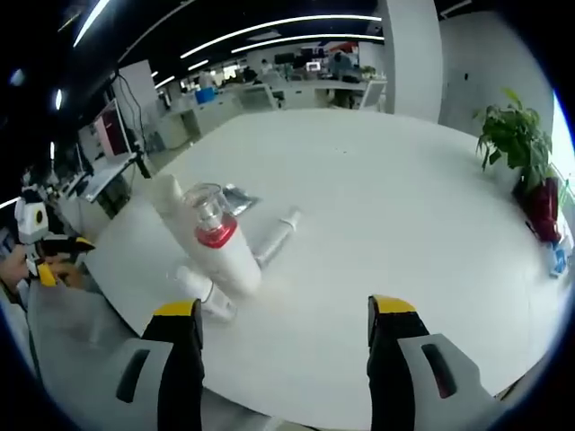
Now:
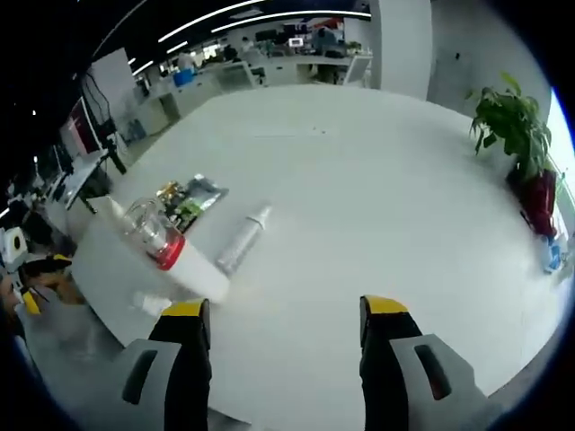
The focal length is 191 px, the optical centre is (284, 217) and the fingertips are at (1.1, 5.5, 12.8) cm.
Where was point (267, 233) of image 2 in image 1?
[297, 236]
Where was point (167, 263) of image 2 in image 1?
[219, 241]
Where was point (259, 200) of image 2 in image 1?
[289, 205]
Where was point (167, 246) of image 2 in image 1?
[221, 227]
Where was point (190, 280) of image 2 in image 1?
[233, 264]
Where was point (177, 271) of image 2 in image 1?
[225, 253]
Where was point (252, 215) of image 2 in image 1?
[284, 217]
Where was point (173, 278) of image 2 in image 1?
[219, 260]
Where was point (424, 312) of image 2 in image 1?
[435, 315]
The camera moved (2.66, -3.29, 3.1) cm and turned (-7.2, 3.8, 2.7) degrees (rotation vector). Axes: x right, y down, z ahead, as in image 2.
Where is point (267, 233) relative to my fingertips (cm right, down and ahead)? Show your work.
Match in image 1: (297, 236)
Lens distortion: small
With the camera's turn undone = (297, 236) rotated by (7.2, -3.8, -2.7) degrees = (285, 212)
Disparity in y = 212 - 233 = -21 px
Pixels from centre = 212 - 217 = -5 px
Depth = (focal length * move down - pixels from centre * move ahead) / disparity = (191 * (-3.29) - (-5) * 3.1) / (-21) = (-628.39 - (-15.5)) / (-21) = -612.89 / (-21) = 29.2 cm
Right of the camera ~ -2.5 cm
Down from the camera ~ 2.6 cm
From the fingertips = (right, down, depth) - fingertips = (-2.5, 2.6, 29.2) - (1.1, 5.5, 12.8) = (-3.6, -2.9, 16.4) cm
Would the fingertips close on that exact spot? no
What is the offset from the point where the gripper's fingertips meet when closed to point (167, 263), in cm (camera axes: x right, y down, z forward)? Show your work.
Match in image 1: (219, 241)
Lens distortion: too large to triangulate
Depth by eye ~ 13.4 cm
Right of the camera ~ -9.7 cm
Down from the camera ~ 3.9 cm
From the fingertips = (right, down, depth) - fingertips = (-9.7, 3.9, 13.4) - (1.1, 5.5, 12.8) = (-10.8, -1.6, 0.6) cm
Would the fingertips close on that exact spot? no
